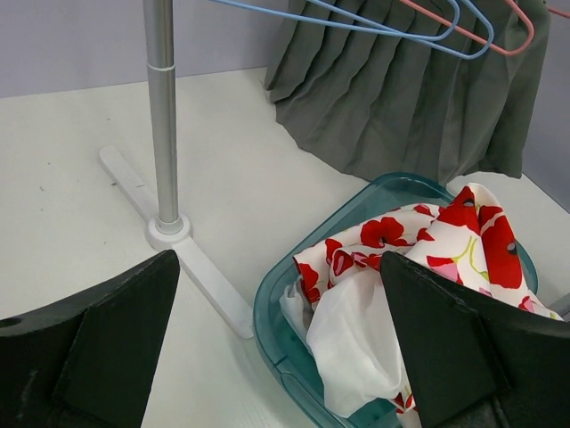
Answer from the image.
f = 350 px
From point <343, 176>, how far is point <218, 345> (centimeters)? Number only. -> 36
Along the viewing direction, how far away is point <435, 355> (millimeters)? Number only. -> 99
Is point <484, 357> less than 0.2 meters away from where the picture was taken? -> Yes.
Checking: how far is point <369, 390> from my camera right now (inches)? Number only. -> 11
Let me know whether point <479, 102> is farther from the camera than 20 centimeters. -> Yes.
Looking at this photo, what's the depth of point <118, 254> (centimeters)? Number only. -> 45
